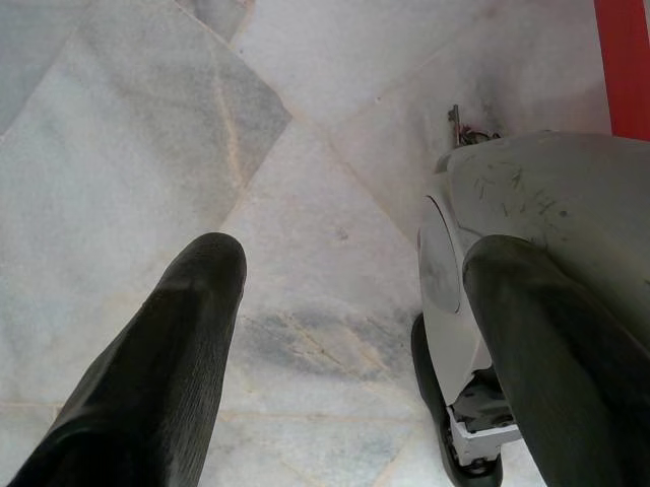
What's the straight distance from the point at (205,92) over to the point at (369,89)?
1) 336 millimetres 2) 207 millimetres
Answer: 2) 207 millimetres
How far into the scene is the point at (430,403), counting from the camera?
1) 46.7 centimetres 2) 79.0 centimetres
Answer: 1) 46.7 centimetres
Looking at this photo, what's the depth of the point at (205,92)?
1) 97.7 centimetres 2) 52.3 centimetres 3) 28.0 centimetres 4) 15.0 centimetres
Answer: 2) 52.3 centimetres
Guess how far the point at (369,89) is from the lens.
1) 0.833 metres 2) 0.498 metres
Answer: 2) 0.498 metres
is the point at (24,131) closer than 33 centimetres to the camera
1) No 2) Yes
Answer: 1) No
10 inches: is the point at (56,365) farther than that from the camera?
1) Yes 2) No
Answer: 1) Yes
